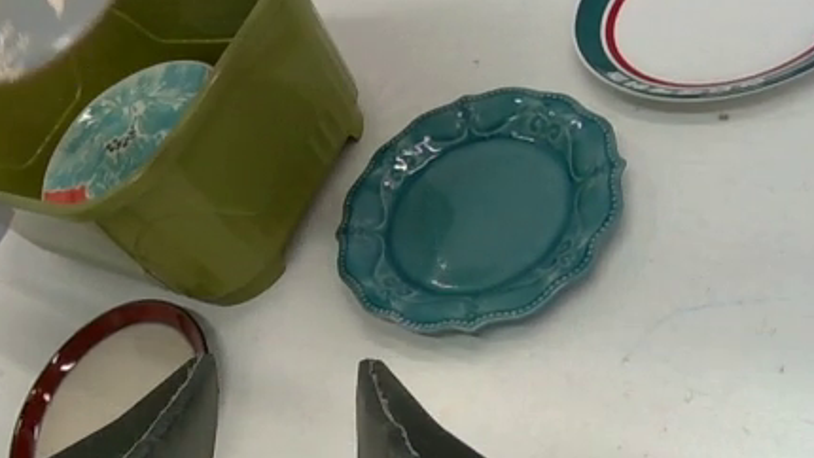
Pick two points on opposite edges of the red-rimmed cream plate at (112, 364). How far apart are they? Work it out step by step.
Physical size ≈ 18.1 cm
Edge pixels: (14, 434), (184, 311)
Size in pixels = √((184 - 14)² + (434 - 311)²) = 210 px
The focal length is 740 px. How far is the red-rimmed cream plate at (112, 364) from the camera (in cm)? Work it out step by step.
Distance from the camera = focal length × physical size / size in pixels = 740 × 18.1 / 210 = 63.8 cm
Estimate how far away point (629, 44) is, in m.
0.536
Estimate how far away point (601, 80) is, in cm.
54.0
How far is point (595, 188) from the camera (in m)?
0.471
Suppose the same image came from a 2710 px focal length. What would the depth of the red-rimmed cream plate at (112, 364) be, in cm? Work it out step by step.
Distance from the camera = focal length × physical size / size in pixels = 2710 × 18.1 / 210 = 233.6 cm
